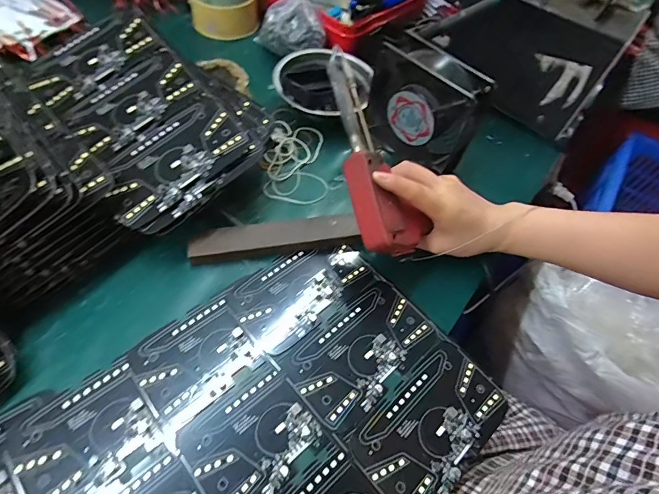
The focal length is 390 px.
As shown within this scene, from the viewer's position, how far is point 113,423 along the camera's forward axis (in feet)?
0.94

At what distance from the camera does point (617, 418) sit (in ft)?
0.81

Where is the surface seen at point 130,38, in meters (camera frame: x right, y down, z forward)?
(-0.201, -0.210, 0.394)

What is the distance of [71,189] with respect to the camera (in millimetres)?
294

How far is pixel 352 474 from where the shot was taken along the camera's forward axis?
284mm

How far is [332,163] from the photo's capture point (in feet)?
1.51

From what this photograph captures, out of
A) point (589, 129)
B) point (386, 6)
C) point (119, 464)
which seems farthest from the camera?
point (589, 129)

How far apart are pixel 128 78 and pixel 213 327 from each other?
257mm

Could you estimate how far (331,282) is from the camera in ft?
1.22

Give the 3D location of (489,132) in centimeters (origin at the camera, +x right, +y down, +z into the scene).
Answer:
(21.2, -15.1, 51.6)

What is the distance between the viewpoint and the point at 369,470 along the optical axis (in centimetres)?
28.7

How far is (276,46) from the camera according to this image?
0.53m

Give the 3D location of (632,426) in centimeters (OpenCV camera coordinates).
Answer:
(16.9, 10.0, 21.7)

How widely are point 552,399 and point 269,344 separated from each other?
711 millimetres

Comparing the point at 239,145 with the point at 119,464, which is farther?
the point at 239,145

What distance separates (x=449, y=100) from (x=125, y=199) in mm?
316

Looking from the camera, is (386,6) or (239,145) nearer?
(239,145)

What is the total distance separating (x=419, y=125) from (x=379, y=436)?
0.31 meters

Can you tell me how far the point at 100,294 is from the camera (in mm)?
343

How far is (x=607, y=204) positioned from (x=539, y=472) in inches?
53.55

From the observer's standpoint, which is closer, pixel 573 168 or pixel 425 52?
pixel 425 52

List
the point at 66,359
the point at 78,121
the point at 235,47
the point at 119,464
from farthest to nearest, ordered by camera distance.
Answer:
1. the point at 235,47
2. the point at 78,121
3. the point at 66,359
4. the point at 119,464

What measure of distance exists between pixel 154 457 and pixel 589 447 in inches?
11.19
